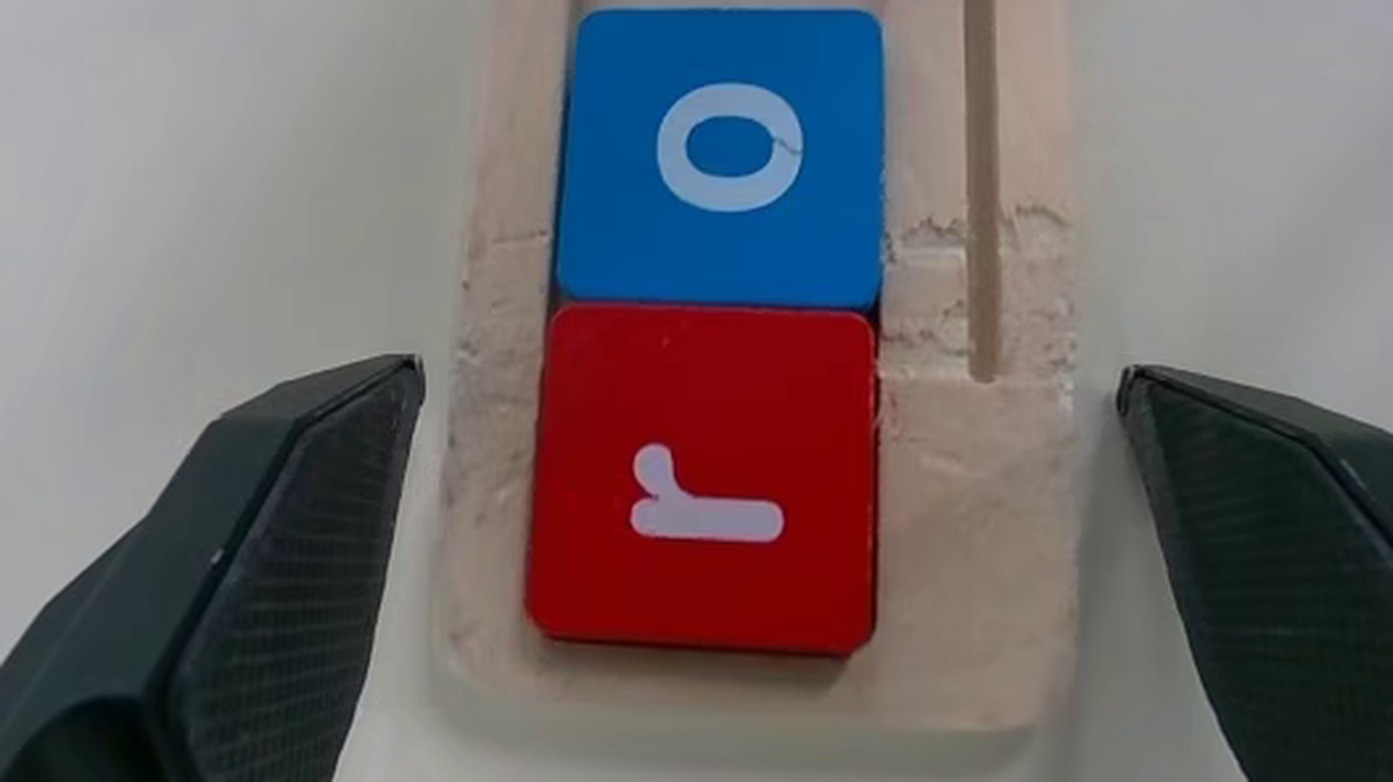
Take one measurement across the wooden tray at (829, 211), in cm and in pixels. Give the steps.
Physical size: about 6.1 cm
Endpoints: (474, 211), (1069, 211)
Apparent size = 1069 - 474 = 595 px
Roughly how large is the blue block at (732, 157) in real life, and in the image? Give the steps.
Physical size: about 3.1 cm
Endpoints: (568, 154), (882, 160)
Apparent size = sqrt((882 - 568)^2 + (160 - 154)^2) = 314 px
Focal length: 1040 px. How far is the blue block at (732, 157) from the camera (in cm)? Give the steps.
Depth = focal length * physical size / apparent size = 1040 * 3.1 / 314 = 10.3 cm
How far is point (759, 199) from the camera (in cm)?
10.1
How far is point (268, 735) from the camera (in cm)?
6.7
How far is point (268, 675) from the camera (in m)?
0.067
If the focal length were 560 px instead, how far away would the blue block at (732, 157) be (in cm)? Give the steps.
Depth = focal length * physical size / apparent size = 560 * 3.1 / 314 = 5.5 cm
